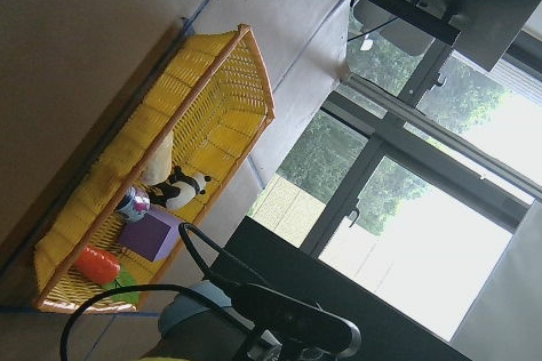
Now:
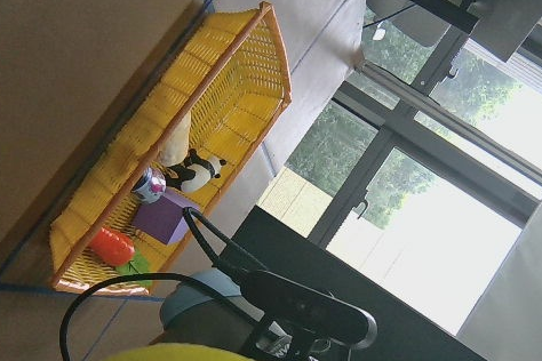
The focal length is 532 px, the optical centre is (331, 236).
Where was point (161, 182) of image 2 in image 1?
[145, 200]
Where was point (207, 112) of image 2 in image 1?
[191, 130]
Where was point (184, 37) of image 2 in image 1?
[164, 59]
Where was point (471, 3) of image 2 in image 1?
[453, 16]
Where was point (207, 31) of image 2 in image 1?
[187, 53]
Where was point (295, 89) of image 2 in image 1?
[280, 104]
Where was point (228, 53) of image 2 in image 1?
[207, 74]
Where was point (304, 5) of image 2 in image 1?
[286, 22]
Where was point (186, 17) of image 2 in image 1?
[166, 41]
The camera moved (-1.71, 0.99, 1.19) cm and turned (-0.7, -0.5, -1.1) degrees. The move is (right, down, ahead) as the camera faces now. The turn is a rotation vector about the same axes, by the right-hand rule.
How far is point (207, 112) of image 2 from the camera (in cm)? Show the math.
Match in image 1: (191, 130)
Lens distortion: small
Corrected for the turn = (191, 130) rotated by (0.7, 0.5, 1.1) degrees = (198, 121)
Disparity in x = 198 - 207 = -9 px, too small to triangulate
Depth by eye ~ 78.0 cm
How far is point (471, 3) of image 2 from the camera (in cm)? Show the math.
Match in image 1: (453, 16)
Lens distortion: small
Corrected for the turn = (453, 16) rotated by (0.7, 0.5, 1.1) degrees = (463, 10)
Disparity in x = 463 - 471 = -8 px, too small to triangulate
Depth by eye ~ 126.4 cm
